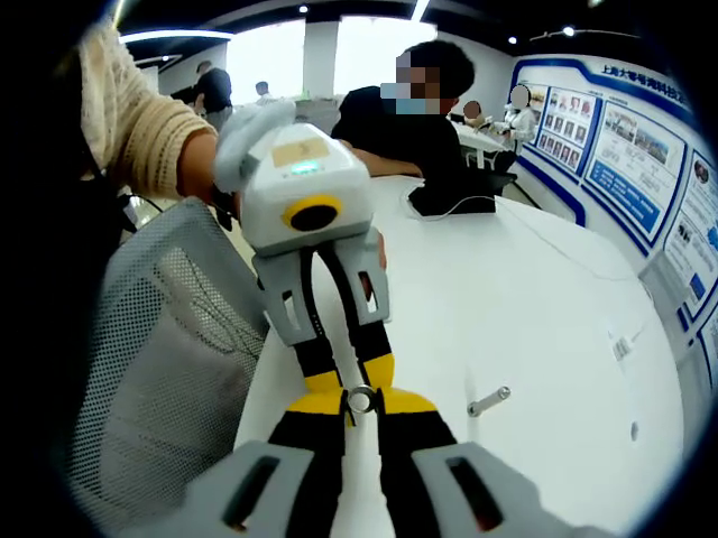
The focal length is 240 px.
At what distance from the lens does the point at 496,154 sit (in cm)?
164.1

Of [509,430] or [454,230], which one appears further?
[454,230]

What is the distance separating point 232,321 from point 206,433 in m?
0.137

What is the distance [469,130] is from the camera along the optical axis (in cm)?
186.4

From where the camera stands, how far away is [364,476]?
0.478ft

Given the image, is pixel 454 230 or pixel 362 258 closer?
pixel 362 258

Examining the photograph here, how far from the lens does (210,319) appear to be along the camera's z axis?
22.3 centimetres

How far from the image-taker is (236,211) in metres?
0.178

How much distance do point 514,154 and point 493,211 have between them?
1.742m

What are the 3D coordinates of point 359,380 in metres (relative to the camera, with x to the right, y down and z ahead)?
(-0.003, 0.100, 0.213)

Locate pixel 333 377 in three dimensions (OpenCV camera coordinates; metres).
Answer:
(-0.018, 0.061, 0.135)

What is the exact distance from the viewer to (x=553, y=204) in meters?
2.104

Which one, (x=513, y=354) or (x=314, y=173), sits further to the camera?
(x=513, y=354)

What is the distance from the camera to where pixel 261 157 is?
90 mm

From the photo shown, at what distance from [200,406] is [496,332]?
0.356m

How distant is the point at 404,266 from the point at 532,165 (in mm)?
3553

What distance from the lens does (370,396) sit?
11.6 cm

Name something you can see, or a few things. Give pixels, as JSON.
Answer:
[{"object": "mesh chair", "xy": [167, 336]}, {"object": "spring", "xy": [359, 398]}]
